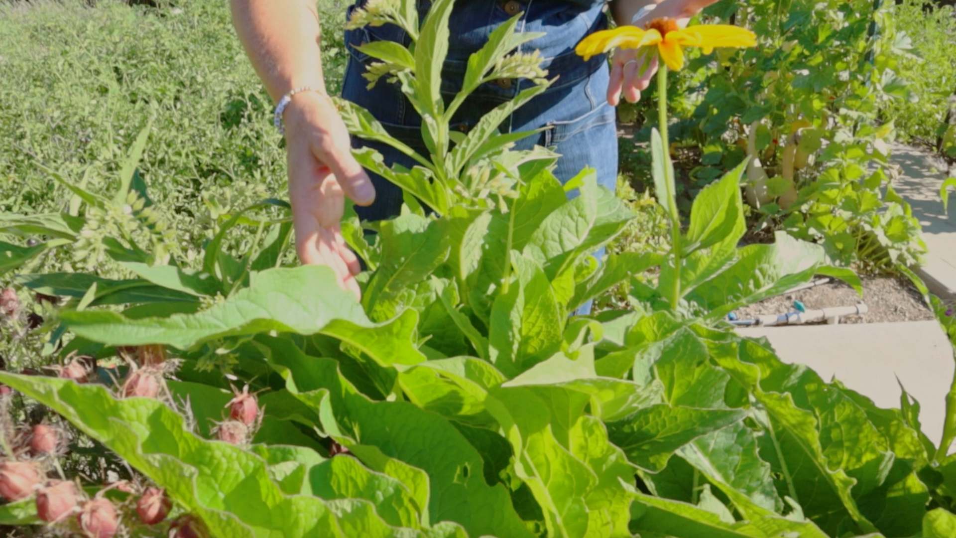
[request] the depth at the yellow flower at (666,39)?
[A] 93 centimetres
[B] 48 centimetres
[reply] A
[request] distance from camera to the green plant stem at (670,187)?
[A] 94 centimetres
[B] 160 centimetres
[reply] A
[request] Relative to the camera, is the spot at (757,276) farther off than the green leaf at (264,314)?
[A] Yes
[B] No
[reply] A
